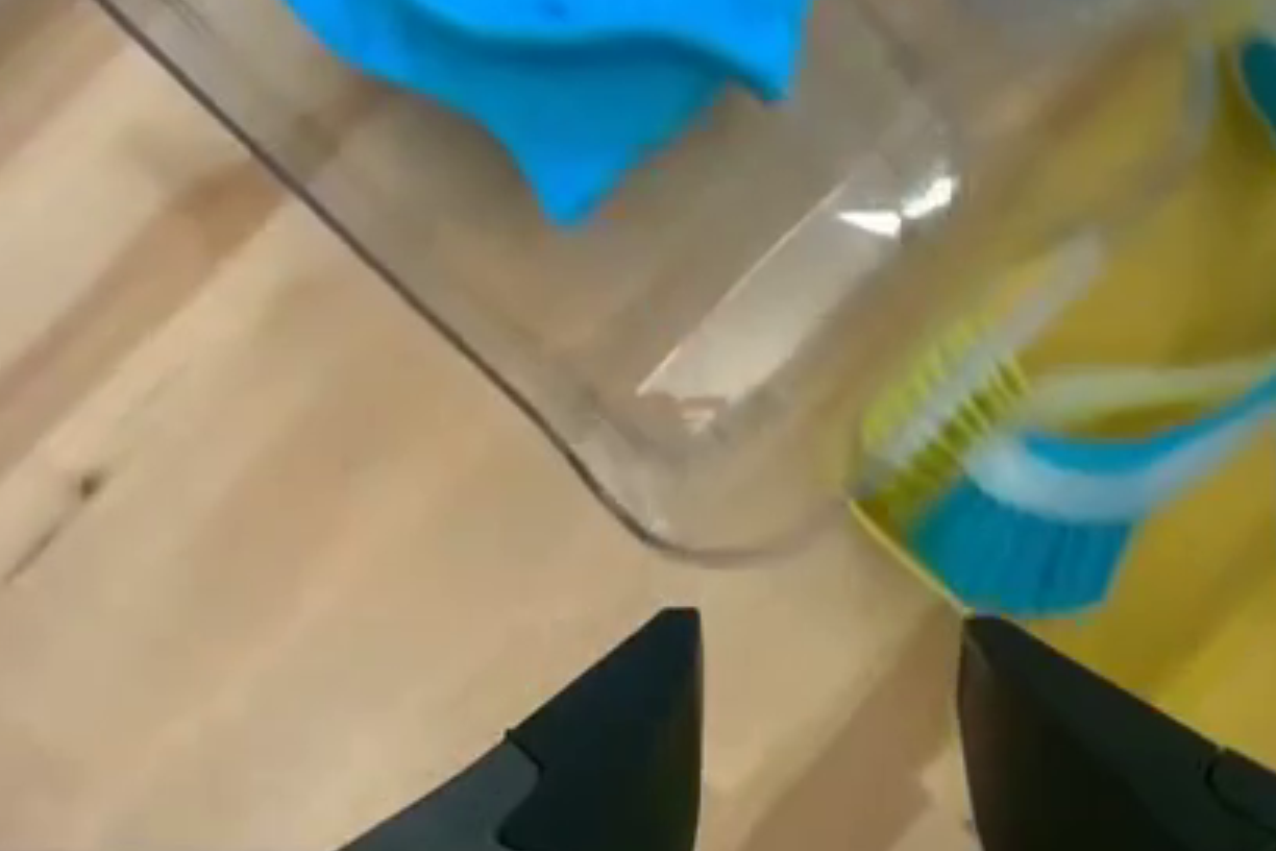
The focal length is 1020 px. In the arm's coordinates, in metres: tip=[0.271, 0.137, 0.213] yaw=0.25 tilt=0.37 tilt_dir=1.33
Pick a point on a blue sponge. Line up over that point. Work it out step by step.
Blue sponge: pixel (580, 107)
Spot straight below the gripper: (673, 535)
Error right in the image: about -0.028 m
Error up in the image: about 0.118 m
Image right, in the arm's axes = (cos(yaw), sin(yaw)) = (cos(0.25), sin(0.25)) = (0.969, 0.247)
Image up, in the arm's axes = (-sin(yaw), cos(yaw)) = (-0.247, 0.969)
Move = error right * image right + error up * image up = -0.028 * (0.969, 0.247) + 0.118 * (-0.247, 0.969) = (-0.056, 0.107) m
Target = tip + move = (0.271, 0.137) + (-0.056, 0.107) = (0.215, 0.244) m
Distance to move = sqrt((-0.056)^2 + 0.107^2) = 0.121 m
Lined up already (within 0.02 m)? 0.121 >= 0.02, so no
